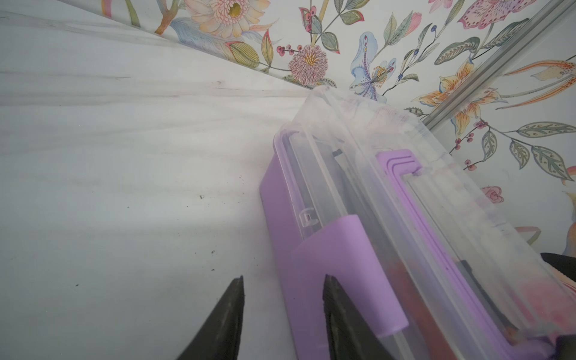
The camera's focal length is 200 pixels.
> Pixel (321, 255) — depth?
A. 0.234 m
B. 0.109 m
B
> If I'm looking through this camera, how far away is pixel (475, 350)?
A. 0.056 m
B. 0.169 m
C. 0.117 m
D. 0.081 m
D
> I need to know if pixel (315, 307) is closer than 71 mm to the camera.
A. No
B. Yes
A
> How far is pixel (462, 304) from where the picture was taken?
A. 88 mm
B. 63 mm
A
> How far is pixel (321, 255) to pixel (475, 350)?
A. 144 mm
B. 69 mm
B
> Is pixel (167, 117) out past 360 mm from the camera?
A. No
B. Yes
A
